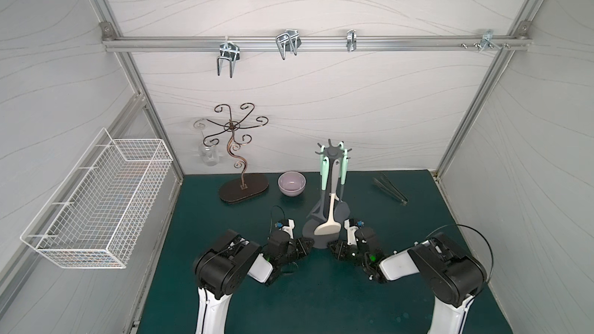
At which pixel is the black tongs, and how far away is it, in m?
(381, 181), 1.221 m
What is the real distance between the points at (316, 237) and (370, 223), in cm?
21.7
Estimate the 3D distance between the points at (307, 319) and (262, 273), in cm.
24.3
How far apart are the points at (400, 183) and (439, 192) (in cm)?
16.8
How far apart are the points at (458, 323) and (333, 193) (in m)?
0.423
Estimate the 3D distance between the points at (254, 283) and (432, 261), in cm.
45.6
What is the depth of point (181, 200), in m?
1.140
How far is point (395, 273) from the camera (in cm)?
69.6
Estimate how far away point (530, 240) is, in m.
0.792
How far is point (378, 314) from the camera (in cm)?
85.1
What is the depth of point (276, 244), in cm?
78.9
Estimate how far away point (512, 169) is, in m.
0.860
